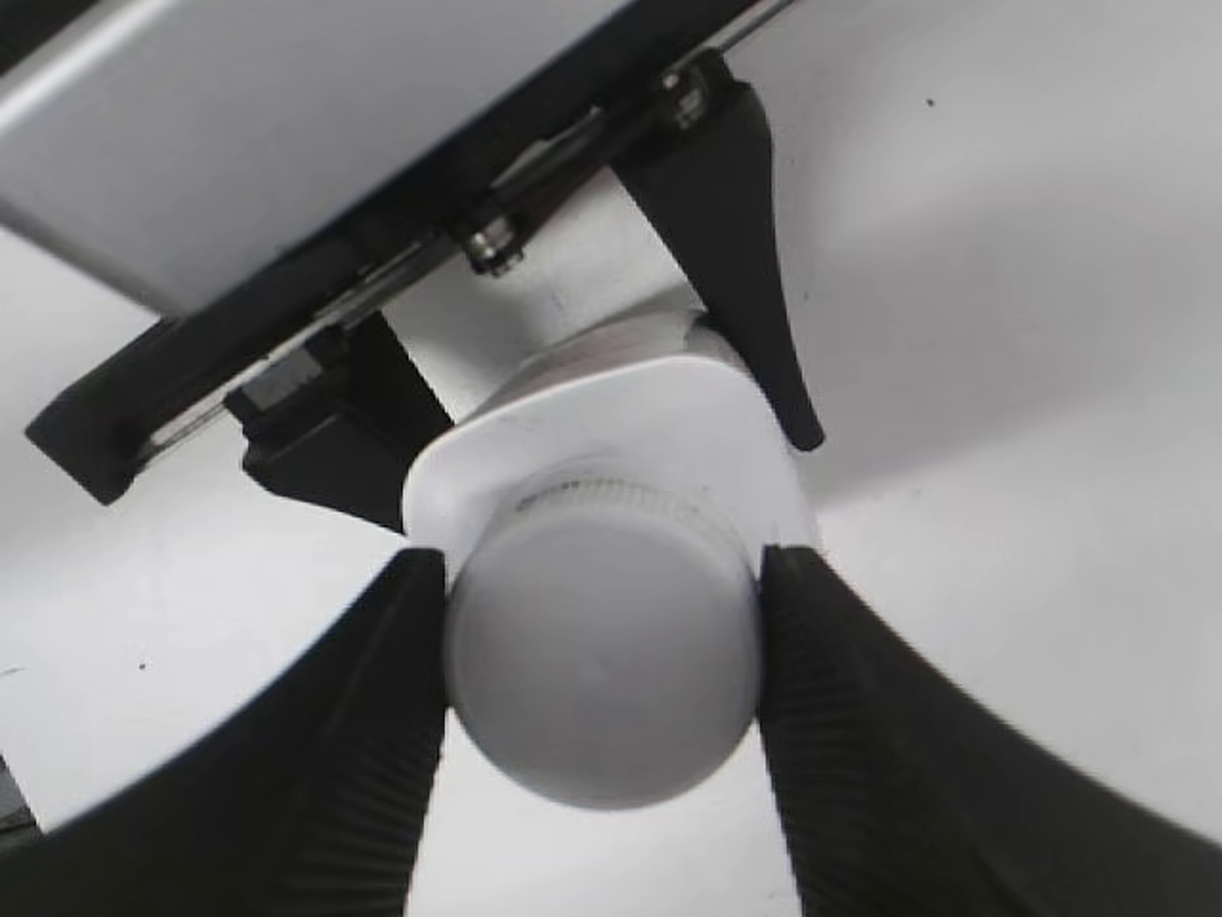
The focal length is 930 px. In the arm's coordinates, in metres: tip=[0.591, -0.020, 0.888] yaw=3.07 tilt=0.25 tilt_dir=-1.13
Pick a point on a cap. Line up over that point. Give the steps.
Cap: at (602, 671)
Where the gripper would land: (606, 620)
Offset right in the image ~ 0.002 m
Offset up in the image ~ 0.004 m
Image right, in the arm's axes = (cos(yaw), sin(yaw)) = (cos(3.07), sin(3.07)) = (-0.997, 0.072)
Image up, in the arm's axes = (-sin(yaw), cos(yaw)) = (-0.072, -0.997)
Move = offset right * image right + offset up * image up = 0.002 * (-0.997, 0.072) + 0.004 * (-0.072, -0.997) = (-0.002, -0.004) m
Target = tip + move = (0.591, -0.020) + (-0.002, -0.004) = (0.589, -0.024) m
Length of the move = sqrt((-0.002)**2 + (-0.004)**2) = 0.004 m
Lined up already (within 0.02 m)? 0.004 < 0.02, so yes
